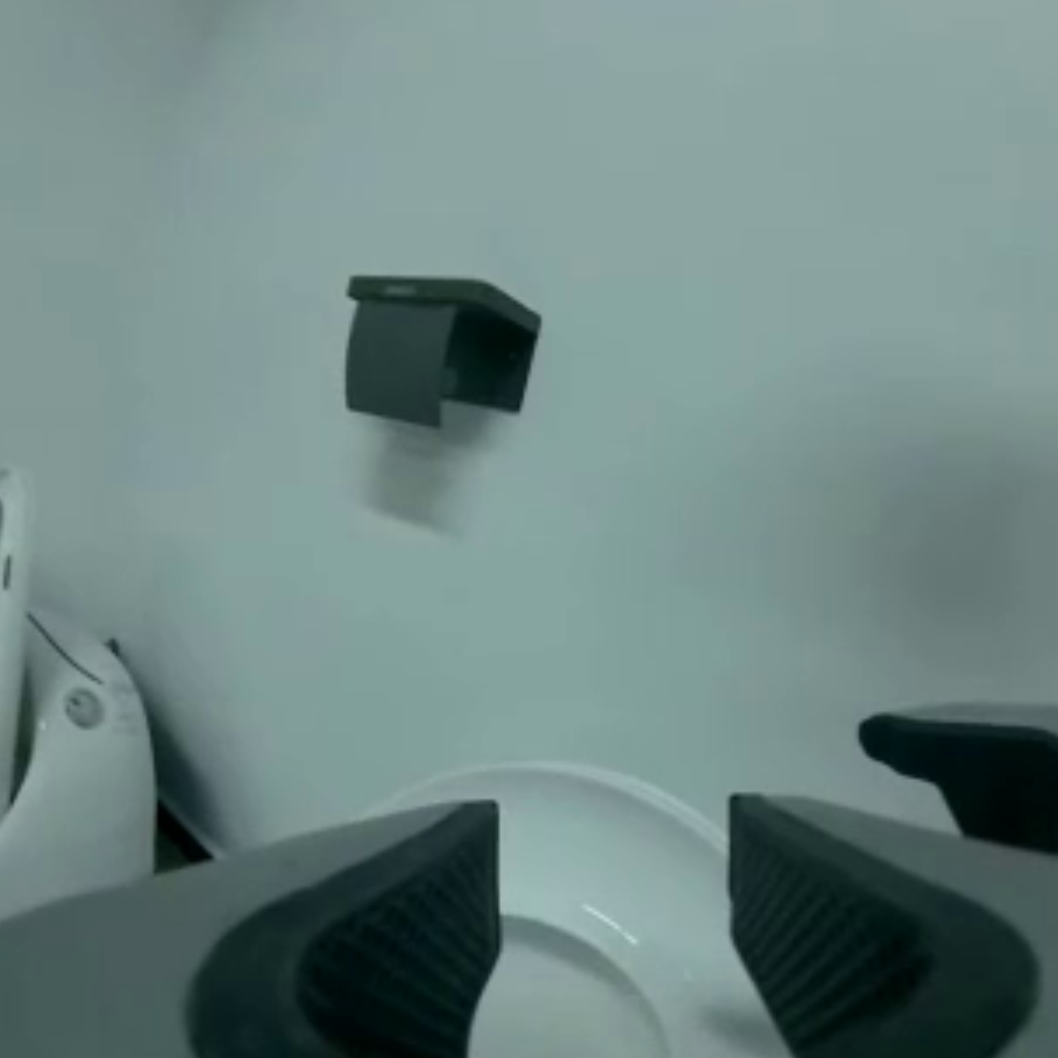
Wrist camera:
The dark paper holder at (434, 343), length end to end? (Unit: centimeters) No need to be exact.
about 19 cm
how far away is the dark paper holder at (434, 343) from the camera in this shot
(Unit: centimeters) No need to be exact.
about 45 cm
